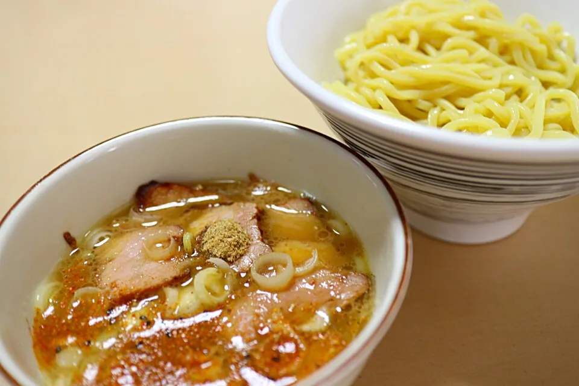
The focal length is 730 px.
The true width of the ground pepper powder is 0.019 m.
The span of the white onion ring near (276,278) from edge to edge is 0.017 m.
